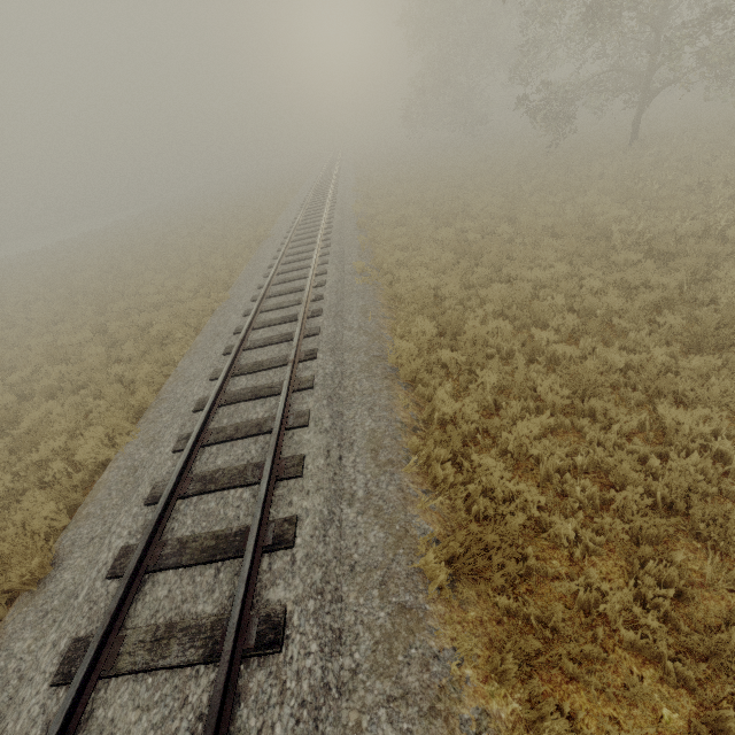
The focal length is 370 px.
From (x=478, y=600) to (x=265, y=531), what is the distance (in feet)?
8.81

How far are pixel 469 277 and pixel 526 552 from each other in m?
8.27

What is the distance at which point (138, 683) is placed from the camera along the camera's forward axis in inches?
145

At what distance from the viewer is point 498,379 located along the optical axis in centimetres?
712

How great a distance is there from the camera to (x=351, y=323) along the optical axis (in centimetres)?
952

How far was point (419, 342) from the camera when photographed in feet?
26.4

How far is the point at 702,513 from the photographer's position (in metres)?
4.33

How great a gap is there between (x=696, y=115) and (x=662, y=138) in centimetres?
614

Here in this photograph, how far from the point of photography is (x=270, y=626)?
12.5 ft

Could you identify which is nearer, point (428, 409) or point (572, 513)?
point (572, 513)

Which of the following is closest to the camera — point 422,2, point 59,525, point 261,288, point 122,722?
point 122,722

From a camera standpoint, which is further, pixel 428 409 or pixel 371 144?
pixel 371 144

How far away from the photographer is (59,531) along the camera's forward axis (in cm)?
603

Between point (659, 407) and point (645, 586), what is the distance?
8.20 ft

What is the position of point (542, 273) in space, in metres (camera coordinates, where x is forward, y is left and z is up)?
(9.91, -4.72, 2.52)

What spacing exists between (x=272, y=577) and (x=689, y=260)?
410 inches

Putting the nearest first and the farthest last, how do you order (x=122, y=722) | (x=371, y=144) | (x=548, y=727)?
(x=548, y=727), (x=122, y=722), (x=371, y=144)

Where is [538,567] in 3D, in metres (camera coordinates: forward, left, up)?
(4.28, -1.99, -2.33)

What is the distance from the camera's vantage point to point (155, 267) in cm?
2009

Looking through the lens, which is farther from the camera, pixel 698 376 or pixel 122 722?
pixel 698 376

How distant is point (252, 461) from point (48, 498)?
3731 millimetres
